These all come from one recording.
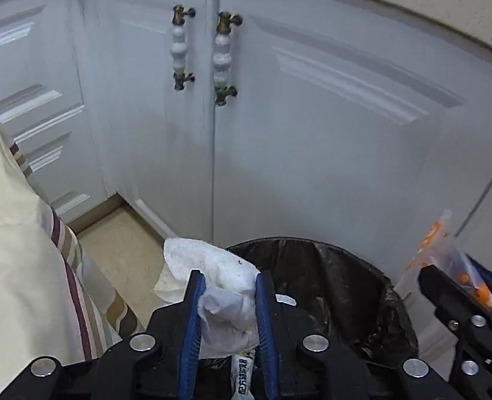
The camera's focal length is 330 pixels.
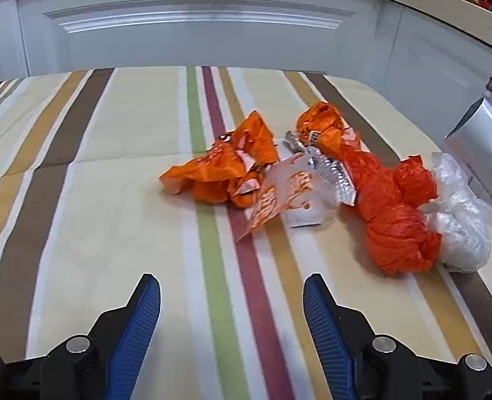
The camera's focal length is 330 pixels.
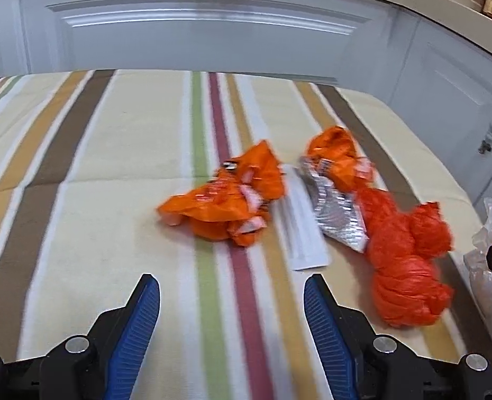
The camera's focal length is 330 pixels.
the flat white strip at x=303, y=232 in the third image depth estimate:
20.7cm.
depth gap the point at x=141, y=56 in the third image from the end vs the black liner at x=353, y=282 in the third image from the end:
10.0cm.
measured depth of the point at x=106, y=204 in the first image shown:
91.7cm.
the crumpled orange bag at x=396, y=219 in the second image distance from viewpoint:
16.9cm.
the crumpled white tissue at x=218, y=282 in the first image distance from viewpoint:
12.5cm.
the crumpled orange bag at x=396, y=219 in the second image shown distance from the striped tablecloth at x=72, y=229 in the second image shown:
19.2cm.
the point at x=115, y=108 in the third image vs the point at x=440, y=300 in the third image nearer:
The point at x=440, y=300 in the third image.
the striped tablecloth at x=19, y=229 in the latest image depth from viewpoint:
17.6cm.
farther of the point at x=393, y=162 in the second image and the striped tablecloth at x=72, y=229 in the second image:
The point at x=393, y=162 in the second image.
